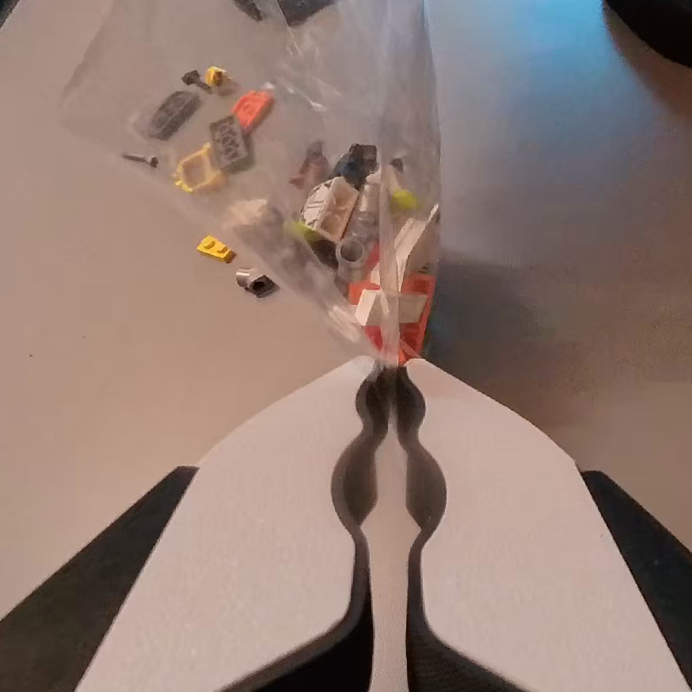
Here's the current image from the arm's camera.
Operator: I want the depth gap: how far behind the point at (453,426) is the point at (584,266) in inches?
Robot: 4.8 inches
Operator: Find the distance between the point at (611,400) and the camera. In inches, please.
Robot: 7.5 inches
Operator: From the camera, how far is the point at (367,629) in inches?
Robot: 3.0 inches
Operator: Could you work out the distance between the point at (584,266) and the point at (296,138) in inches?
Robot: 5.3 inches
Operator: Identify whichever of the point at (655,163) and the point at (296,138) lies farther from the camera.
Robot: the point at (655,163)
Operator: Say the depth of the point at (147,562). In inches, please.
Robot: 3.1 inches
